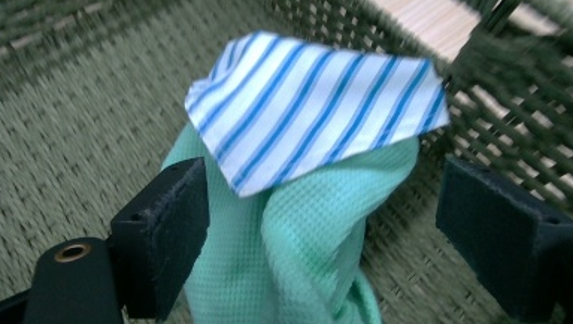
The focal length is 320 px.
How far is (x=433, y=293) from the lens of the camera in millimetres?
169

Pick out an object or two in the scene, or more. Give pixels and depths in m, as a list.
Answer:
- green cloth [300, 260]: 0.120 m
- basket [69, 120]: 0.217 m
- striped cloth [315, 115]: 0.141 m

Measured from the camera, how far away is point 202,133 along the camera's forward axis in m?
0.14

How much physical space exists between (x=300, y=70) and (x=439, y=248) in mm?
122

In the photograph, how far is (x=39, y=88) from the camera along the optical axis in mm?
227

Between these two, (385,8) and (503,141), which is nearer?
(503,141)

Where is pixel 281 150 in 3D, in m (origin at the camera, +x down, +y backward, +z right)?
(-0.005, -0.135, -0.002)

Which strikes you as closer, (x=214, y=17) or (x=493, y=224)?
(x=493, y=224)

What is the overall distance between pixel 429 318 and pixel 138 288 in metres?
0.15

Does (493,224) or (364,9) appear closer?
(493,224)

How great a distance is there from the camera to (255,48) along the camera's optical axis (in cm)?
15.7

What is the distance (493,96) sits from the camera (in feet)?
0.43

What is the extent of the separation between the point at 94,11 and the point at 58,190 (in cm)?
14.6

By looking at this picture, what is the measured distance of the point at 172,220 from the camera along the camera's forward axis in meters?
0.07

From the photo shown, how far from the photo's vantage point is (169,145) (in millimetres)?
207

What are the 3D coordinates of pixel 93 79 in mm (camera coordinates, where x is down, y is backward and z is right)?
(-58, -228, -136)

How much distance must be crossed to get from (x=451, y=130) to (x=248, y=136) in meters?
0.11

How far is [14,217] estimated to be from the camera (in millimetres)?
192
